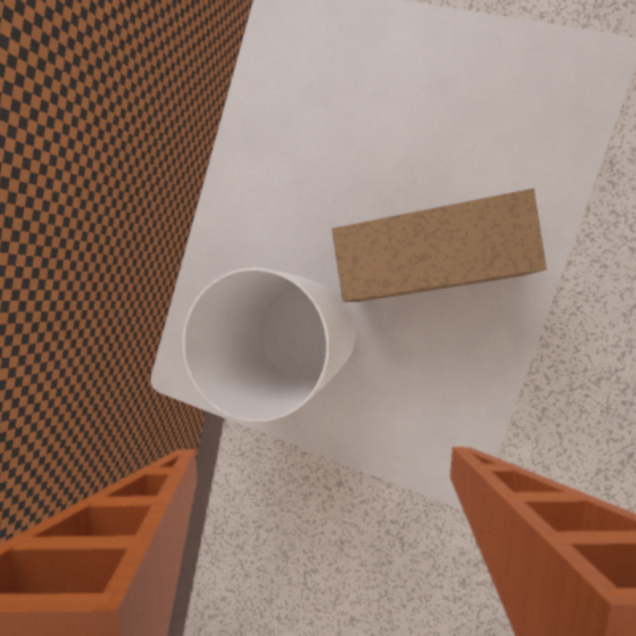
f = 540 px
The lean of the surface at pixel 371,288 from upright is 90°.
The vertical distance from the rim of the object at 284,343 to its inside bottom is 15 cm.
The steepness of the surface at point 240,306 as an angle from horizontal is 88°.
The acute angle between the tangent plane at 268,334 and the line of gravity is 89°.
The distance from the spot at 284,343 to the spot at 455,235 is 19 cm.
